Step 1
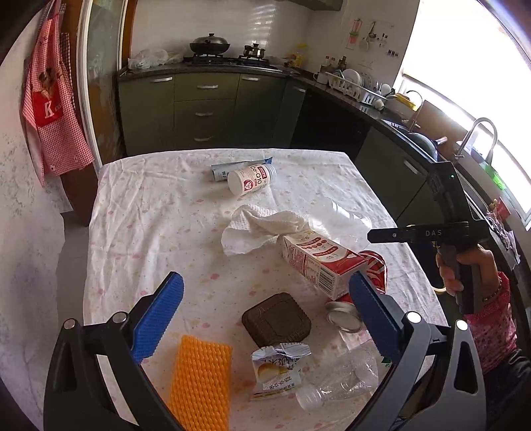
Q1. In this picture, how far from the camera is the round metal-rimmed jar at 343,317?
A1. Approx. 20.8 centimetres.

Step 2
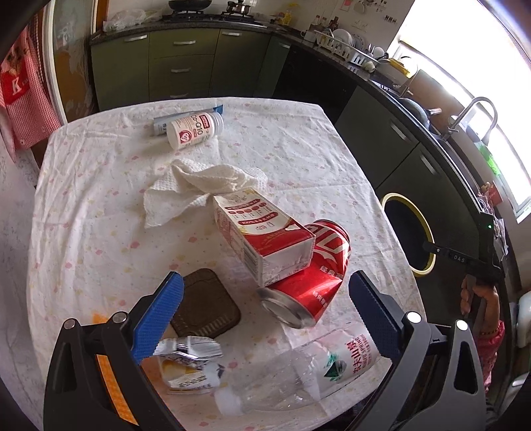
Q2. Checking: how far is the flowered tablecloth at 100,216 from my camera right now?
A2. Approx. 19.9 centimetres.

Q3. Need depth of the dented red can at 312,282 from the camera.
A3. Approx. 17.2 centimetres.

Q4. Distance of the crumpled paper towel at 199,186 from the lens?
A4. Approx. 23.7 centimetres.

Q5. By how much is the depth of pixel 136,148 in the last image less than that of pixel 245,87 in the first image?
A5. 103.4 centimetres.

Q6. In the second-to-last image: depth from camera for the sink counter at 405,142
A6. Approx. 72.5 centimetres.

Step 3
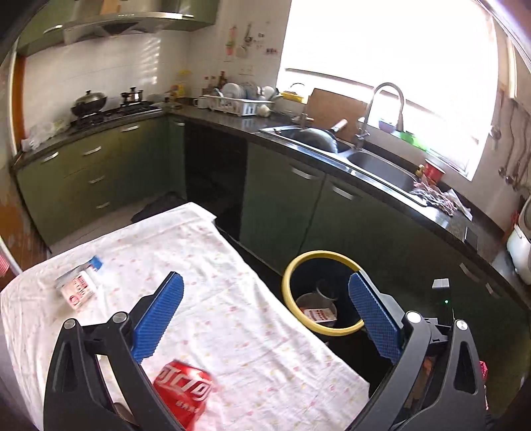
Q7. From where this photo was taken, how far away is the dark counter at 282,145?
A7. Approx. 80.1 centimetres.

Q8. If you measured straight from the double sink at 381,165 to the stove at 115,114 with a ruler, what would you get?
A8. Approx. 184.3 centimetres.

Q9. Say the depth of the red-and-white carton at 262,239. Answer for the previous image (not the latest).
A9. Approx. 16.0 centimetres.

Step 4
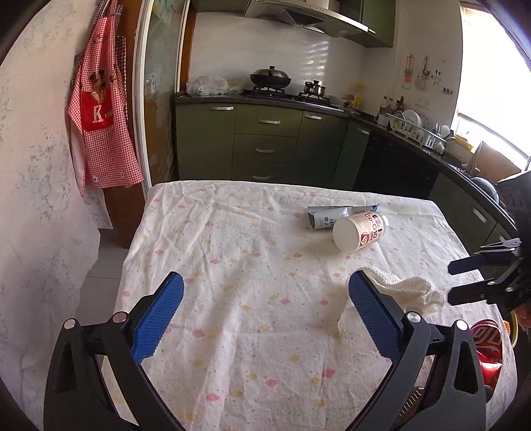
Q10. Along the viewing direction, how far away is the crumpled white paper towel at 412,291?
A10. Approx. 16.9 centimetres.

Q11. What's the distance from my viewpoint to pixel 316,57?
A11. Approx. 143.7 centimetres.

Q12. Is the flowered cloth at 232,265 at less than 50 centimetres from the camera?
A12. Yes.

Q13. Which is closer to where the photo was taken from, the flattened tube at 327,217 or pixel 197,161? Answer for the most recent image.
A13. The flattened tube at 327,217.

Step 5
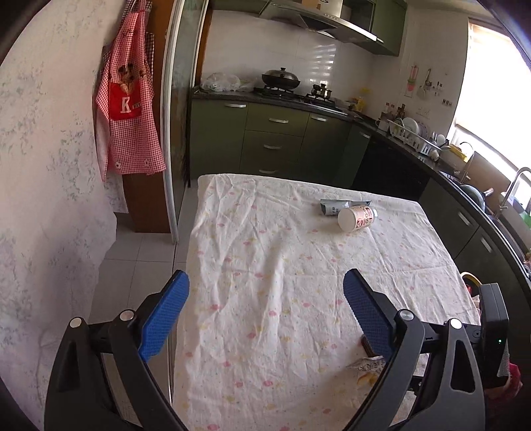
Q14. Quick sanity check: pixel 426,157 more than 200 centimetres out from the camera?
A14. No.

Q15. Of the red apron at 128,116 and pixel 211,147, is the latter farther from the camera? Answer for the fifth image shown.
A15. Yes.

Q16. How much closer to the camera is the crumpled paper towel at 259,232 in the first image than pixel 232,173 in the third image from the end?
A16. 77.4 centimetres.

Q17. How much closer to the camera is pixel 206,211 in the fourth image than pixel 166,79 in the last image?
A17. 32.2 centimetres.

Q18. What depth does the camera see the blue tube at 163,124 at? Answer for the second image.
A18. Approx. 28.2 centimetres.

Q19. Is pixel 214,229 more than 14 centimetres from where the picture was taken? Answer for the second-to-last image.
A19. Yes.

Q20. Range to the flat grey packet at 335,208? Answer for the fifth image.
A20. Approx. 40.1 centimetres.

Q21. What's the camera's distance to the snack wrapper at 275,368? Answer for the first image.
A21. Approx. 16.0 centimetres.

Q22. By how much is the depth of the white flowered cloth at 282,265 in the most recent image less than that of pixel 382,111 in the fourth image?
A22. 107.2 centimetres.

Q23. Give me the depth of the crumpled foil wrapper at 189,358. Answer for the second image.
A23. Approx. 12.0 centimetres.

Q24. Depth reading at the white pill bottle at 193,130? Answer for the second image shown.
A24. Approx. 26.4 centimetres.

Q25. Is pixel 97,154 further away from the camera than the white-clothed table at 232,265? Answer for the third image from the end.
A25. Yes.

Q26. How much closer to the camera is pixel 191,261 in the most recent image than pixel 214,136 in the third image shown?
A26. 78.1 centimetres.

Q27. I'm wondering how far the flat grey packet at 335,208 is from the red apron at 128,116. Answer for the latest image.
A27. Approx. 83.5 centimetres.

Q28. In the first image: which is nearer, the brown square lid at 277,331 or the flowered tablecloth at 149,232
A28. The brown square lid.

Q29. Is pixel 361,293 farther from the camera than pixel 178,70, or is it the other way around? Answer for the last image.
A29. Pixel 178,70.

